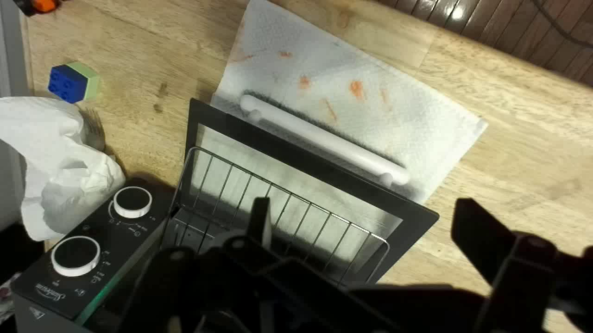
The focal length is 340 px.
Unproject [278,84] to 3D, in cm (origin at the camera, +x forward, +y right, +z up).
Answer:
(37.9, -2.3, 9.4)

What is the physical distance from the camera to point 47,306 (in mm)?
327

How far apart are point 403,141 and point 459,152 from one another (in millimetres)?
59

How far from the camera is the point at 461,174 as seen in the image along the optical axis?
0.38m

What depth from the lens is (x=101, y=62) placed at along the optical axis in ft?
1.42

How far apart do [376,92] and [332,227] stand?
7.19 inches

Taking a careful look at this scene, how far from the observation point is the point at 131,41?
0.41m

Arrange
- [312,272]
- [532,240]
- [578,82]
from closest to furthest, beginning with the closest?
[312,272] < [532,240] < [578,82]

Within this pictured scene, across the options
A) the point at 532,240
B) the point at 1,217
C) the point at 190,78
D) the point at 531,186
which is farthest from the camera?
the point at 1,217

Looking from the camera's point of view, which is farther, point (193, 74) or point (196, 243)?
point (196, 243)

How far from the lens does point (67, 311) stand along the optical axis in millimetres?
330

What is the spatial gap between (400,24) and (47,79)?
46.5 centimetres

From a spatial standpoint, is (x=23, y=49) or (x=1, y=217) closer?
(x=23, y=49)

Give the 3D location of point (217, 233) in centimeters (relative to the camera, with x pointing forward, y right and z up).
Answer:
(47.4, -11.3, -9.1)

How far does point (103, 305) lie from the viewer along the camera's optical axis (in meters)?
0.35

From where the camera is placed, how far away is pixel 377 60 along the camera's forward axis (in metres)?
0.34

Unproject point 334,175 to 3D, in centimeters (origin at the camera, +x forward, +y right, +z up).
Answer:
(34.8, 3.6, -0.7)

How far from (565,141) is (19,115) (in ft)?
2.09

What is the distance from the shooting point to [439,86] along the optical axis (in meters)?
0.34

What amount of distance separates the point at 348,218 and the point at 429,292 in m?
0.34

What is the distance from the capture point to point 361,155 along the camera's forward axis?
0.37 meters

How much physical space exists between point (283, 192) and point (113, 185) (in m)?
0.25

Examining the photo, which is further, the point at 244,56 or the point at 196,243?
the point at 196,243
